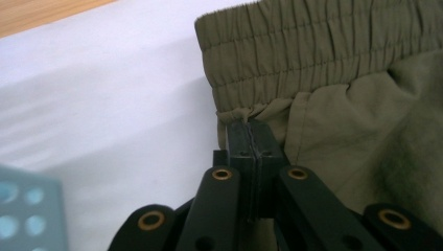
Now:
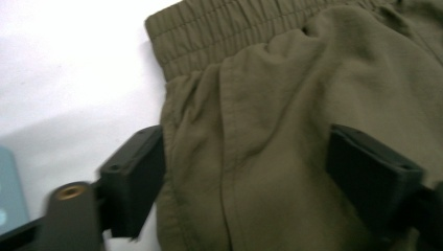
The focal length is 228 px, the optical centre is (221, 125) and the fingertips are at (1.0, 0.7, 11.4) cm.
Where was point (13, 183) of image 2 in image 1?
[58, 216]
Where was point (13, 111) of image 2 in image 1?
[64, 142]
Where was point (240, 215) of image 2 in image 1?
out of view
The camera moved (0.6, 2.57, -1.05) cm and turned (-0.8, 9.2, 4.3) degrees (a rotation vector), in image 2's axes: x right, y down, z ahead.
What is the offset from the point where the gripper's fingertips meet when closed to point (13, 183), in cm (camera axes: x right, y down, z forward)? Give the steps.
Same point in image 1: (58, 216)
Lens distortion: small
With the camera's turn undone = (58, 216) rotated by (0.8, -9.2, -4.3) degrees = (5, 240)
Shift in y = 240 - 183 = 57 px
Pixels from centre = 240 - 125 = 115 px
Depth = (focal length * move down - pixels from centre * move ahead) / shift = (228 * 2.57 - 115 * (-1.05)) / 57 = (585.96 - (-120.75)) / 57 = 706.71 / 57 = 12.4 cm
Right of the camera ≈ -11.5 cm
Down from the camera ≈ 3.2 cm
Offset = (right, down, depth) - fingertips = (-11.5, 3.2, 12.4) - (1.0, 0.7, 11.4) = (-12.5, 2.5, 1.0) cm
Would the fingertips close on that exact spot? no
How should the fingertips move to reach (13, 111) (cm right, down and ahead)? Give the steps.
Same point in image 1: (64, 142)
Lens distortion: small
With the camera's turn undone = (64, 142) rotated by (0.8, -9.2, -4.3) degrees = (5, 156)
Shift in y = 156 - 111 = 45 px
Pixels from centre = 156 - 125 = 31 px
Depth = (focal length * move down - pixels from centre * move ahead) / shift = (228 * 2.57 - 31 * (-1.05)) / 45 = (585.96 - (-32.55)) / 45 = 618.51 / 45 = 13.7 cm
Right of the camera ≈ -12.7 cm
Down from the camera ≈ -0.9 cm
Offset = (right, down, depth) - fingertips = (-12.7, -0.9, 13.7) - (1.0, 0.7, 11.4) = (-13.7, -1.6, 2.3) cm
Would the fingertips close on that exact spot? no
